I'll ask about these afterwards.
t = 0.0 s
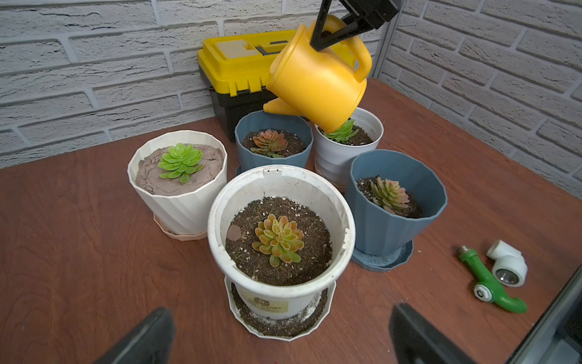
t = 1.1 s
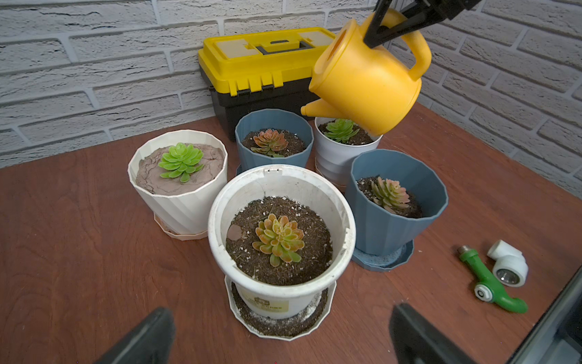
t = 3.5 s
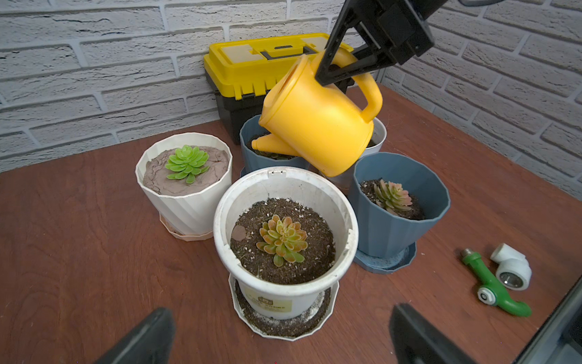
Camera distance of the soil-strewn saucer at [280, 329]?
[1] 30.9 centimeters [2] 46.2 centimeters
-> 1
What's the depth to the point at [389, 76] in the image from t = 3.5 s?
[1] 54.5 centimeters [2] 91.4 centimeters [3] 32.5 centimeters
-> 2
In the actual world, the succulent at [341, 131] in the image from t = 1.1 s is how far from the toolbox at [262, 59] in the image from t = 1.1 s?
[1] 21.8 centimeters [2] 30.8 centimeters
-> 1
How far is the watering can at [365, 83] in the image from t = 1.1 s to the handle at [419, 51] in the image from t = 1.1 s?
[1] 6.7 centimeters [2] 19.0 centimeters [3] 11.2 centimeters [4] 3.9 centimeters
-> 1
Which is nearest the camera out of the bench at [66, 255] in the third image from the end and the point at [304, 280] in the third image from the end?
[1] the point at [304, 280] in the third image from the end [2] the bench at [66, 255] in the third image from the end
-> 1
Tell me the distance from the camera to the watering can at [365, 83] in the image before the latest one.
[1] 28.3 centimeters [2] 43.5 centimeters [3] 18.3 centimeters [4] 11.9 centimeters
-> 1
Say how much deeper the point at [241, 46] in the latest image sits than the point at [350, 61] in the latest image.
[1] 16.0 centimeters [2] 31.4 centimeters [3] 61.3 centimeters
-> 2
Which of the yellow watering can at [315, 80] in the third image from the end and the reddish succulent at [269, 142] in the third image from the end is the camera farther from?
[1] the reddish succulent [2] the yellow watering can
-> 1
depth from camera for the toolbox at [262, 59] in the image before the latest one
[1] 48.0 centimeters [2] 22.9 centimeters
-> 1
